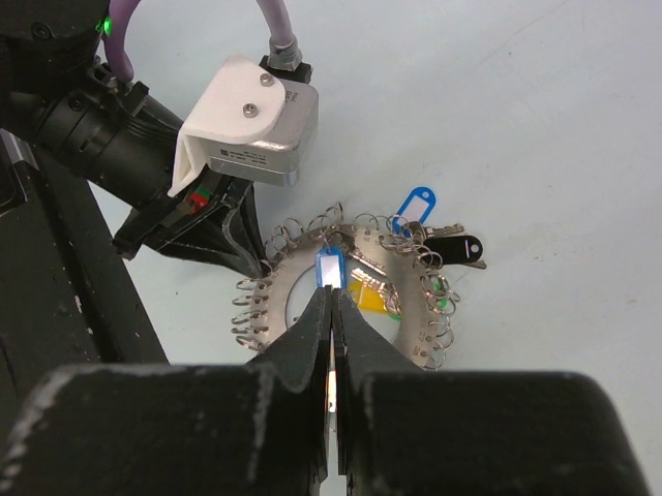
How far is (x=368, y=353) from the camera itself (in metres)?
0.086

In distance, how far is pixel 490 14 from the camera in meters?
0.400

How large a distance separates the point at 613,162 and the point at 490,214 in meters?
0.122

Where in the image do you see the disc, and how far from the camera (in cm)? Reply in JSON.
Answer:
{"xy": [403, 317], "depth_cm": 30.8}

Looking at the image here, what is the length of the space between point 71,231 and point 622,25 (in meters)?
0.544

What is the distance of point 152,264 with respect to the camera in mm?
325

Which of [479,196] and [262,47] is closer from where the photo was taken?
[479,196]

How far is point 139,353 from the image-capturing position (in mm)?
302

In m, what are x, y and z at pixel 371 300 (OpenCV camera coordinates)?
(0.028, 0.039, 0.313)

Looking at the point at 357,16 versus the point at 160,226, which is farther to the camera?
the point at 357,16

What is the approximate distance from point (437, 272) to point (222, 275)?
0.169 m

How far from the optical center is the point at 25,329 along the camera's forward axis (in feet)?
0.989

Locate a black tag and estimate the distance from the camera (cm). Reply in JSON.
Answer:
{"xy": [460, 249], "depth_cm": 32.5}

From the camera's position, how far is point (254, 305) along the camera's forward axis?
1.029ft

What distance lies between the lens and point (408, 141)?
358 millimetres

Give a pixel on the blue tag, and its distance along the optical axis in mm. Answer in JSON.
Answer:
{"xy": [329, 269], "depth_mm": 317}

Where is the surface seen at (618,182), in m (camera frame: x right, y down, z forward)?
(0.241, -0.058, 0.341)

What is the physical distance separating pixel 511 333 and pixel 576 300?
0.059 meters

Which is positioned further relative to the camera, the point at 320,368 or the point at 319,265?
the point at 319,265

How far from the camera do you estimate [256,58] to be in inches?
15.36
